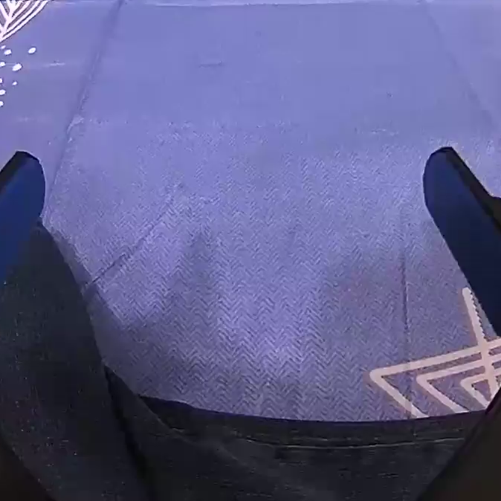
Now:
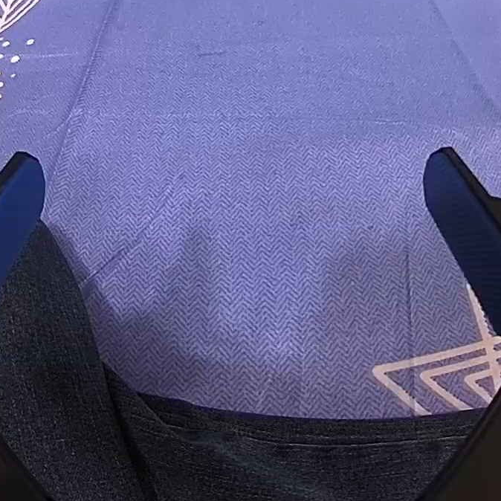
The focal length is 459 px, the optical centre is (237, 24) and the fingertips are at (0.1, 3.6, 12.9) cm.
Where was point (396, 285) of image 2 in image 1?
[392, 291]
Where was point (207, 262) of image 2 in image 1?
[206, 269]
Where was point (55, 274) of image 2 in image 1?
[56, 278]
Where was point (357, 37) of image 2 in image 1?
[353, 49]
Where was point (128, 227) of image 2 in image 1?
[129, 233]
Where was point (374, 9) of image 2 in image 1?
[371, 21]
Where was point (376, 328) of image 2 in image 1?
[372, 334]
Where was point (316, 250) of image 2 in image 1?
[313, 258]
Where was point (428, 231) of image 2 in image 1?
[423, 239]
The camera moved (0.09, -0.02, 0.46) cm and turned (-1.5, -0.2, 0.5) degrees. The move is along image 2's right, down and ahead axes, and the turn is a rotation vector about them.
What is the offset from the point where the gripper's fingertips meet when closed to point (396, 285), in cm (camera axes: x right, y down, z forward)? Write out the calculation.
Match in image 1: (392, 291)
Lens distortion: too large to triangulate
Depth by eye ≈ 16.1 cm
Right of the camera ≈ 6.6 cm
Down from the camera ≈ 10.9 cm
From the fingertips = (right, down, depth) - fingertips = (6.6, 10.9, 16.1) - (0.1, 3.6, 12.9) = (6.5, 7.3, 3.2) cm
Is that point where the fingertips would close? no
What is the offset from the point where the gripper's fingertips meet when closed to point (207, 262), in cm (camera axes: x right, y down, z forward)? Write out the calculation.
Match in image 1: (206, 269)
Lens distortion: too large to triangulate
Depth by eye ≈ 17.7 cm
Right of the camera ≈ -1.3 cm
Down from the camera ≈ 10.2 cm
From the fingertips = (right, down, depth) - fingertips = (-1.3, 10.2, 17.7) - (0.1, 3.6, 12.9) = (-1.4, 6.6, 4.8) cm
Is that point where the fingertips would close? no
